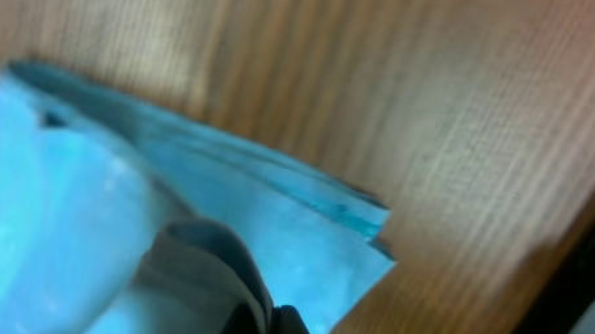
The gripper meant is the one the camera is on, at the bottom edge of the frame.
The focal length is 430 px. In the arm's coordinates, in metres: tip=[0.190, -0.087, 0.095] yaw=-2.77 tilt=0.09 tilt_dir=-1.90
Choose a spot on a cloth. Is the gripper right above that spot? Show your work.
Cloth: pixel (93, 155)
Spot straight below the gripper: (252, 169)
Error right in the picture ~ -0.070 m
Error up in the picture ~ 0.009 m
Picture right, in the arm's axes = (cos(yaw), sin(yaw)) = (cos(-2.77), sin(-2.77)) = (-0.932, -0.363)
Picture up, in the arm's axes = (-sin(yaw), cos(yaw)) = (0.363, -0.932)
Move = error right * picture right + error up * picture up = -0.070 * (-0.932, -0.363) + 0.009 * (0.363, -0.932) = (0.069, 0.017) m
New position = tip + move = (0.190, -0.087) + (0.069, 0.017) = (0.259, -0.070) m
Length of the move = sqrt(0.069**2 + 0.017**2) = 0.071 m
Lined up (within 0.02 m)? 0.071 >= 0.02, so no
